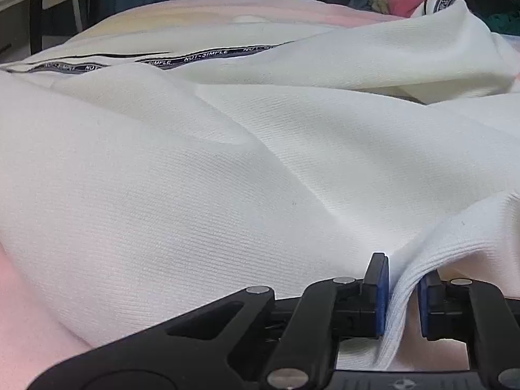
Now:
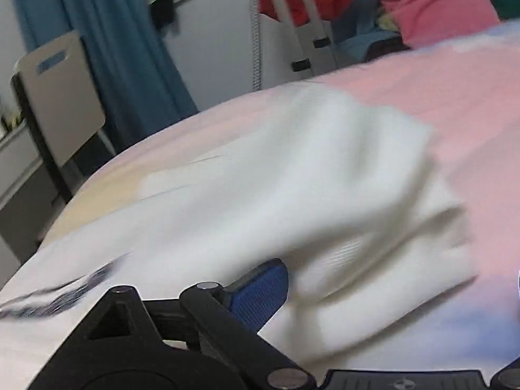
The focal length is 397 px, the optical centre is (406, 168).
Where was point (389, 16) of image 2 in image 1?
[384, 0]
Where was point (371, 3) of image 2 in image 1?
out of view
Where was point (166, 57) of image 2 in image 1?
out of view
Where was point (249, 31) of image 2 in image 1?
out of view
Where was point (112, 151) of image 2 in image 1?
[77, 22]
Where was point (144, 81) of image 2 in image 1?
out of view
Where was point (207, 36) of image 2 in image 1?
out of view
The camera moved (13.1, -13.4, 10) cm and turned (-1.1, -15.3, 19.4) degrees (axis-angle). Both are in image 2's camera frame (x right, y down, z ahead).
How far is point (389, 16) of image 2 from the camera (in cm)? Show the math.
In image 1: (384, 0)
Lens distortion: too large to triangulate
Estimated depth ≈ 127.2 cm
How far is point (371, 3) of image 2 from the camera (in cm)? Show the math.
In image 1: out of view, so can't triangulate
Estimated depth ≈ 132.6 cm
